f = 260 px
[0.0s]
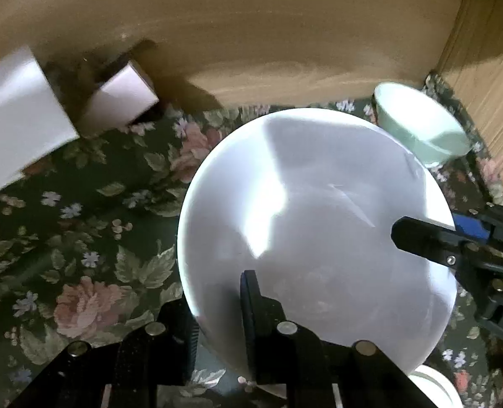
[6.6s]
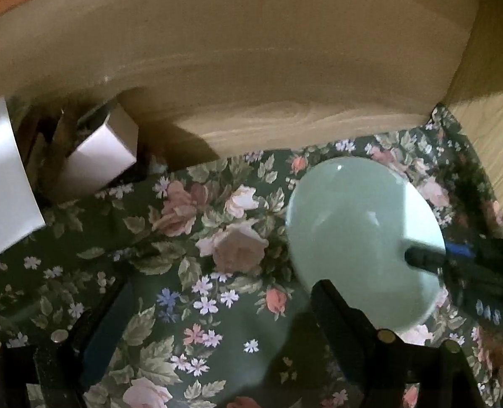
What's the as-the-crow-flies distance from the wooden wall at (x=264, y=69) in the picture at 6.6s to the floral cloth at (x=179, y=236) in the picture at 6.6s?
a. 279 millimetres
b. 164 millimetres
b. 164 millimetres
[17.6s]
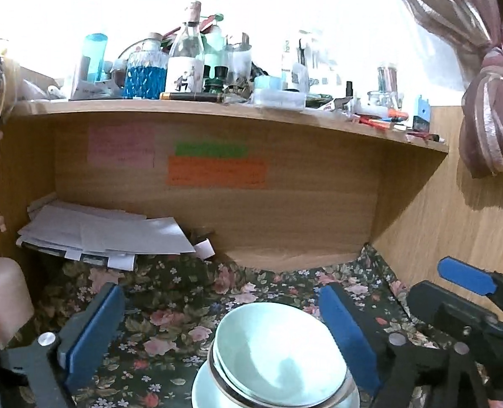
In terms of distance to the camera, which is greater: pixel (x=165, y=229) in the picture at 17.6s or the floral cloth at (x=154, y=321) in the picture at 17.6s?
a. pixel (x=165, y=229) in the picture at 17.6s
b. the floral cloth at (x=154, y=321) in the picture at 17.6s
a. pixel (x=165, y=229) in the picture at 17.6s
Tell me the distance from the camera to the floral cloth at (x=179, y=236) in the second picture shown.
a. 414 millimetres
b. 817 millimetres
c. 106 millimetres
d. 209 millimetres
d. 209 millimetres
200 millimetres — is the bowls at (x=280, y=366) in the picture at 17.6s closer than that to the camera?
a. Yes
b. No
b. No
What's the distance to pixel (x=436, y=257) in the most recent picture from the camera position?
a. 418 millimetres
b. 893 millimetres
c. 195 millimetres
a. 418 millimetres
